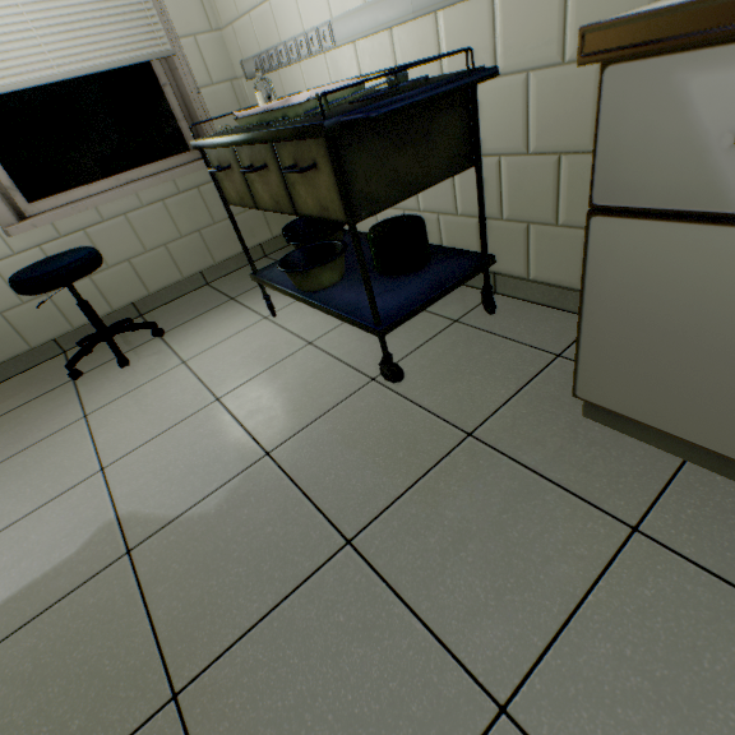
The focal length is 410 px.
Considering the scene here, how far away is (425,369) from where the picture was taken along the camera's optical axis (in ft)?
5.33

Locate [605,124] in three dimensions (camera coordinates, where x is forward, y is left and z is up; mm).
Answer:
(768, -446, 452)

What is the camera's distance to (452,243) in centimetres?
204

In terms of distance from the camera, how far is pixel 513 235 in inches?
68.5

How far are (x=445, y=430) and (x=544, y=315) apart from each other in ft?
2.48

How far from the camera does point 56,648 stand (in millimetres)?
1059

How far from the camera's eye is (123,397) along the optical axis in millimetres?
2037

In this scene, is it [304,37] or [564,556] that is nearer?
[564,556]

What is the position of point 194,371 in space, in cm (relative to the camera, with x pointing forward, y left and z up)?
(207, 86, -3)

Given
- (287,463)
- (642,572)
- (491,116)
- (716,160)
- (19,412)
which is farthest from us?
(19,412)

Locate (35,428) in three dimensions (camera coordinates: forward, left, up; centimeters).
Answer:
(201, 160, -30)

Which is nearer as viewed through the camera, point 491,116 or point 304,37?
point 491,116

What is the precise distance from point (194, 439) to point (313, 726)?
1.10 meters

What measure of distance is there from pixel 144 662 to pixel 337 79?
2434 mm

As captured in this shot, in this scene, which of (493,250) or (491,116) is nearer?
(491,116)

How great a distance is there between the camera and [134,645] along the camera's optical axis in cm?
101

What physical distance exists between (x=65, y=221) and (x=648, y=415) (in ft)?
10.0

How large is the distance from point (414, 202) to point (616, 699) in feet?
6.63

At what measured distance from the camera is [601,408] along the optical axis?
3.83 feet

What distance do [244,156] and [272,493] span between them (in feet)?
4.07

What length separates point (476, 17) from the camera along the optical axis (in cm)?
142

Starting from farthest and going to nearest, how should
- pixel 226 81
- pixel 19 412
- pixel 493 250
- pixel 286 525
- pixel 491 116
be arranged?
1. pixel 226 81
2. pixel 19 412
3. pixel 493 250
4. pixel 491 116
5. pixel 286 525

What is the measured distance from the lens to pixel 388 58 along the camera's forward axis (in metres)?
1.78
